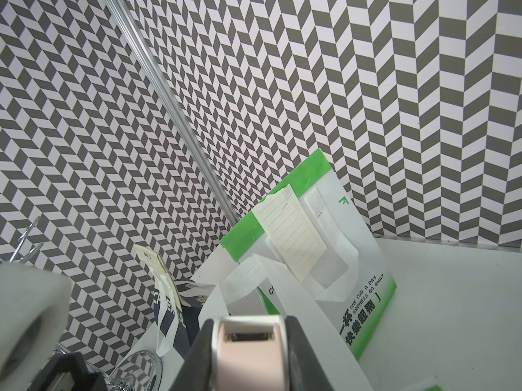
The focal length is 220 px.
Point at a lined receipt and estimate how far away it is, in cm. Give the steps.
Location: (291, 234)
Edge pixels: (269, 195), (313, 267)
Apparent size = sqrt((313 - 269)^2 + (267 - 195)^2) = 84 px
True size: about 11.3 cm
Distance = focal length * true size / apparent size = 220 * 11.3 / 84 = 29.6 cm
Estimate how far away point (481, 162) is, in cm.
31.6
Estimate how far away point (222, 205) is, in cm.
80.7
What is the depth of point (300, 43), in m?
0.37
